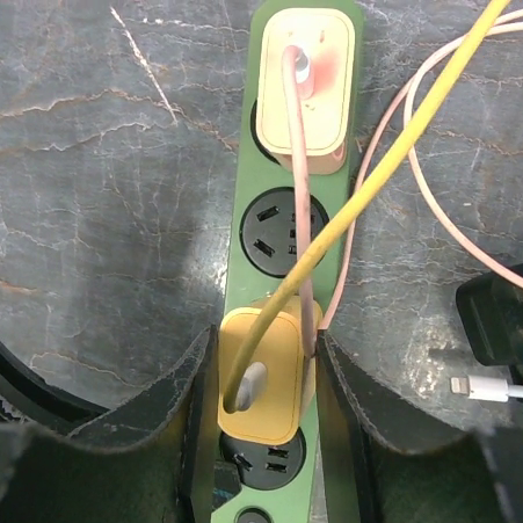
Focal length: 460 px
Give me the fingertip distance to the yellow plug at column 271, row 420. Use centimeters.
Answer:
The gap from the gripper tips to the yellow plug at column 271, row 420 is around 2.5 centimeters.
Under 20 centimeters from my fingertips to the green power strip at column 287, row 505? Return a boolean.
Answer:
True
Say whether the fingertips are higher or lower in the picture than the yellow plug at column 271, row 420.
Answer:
The fingertips are higher in the picture.
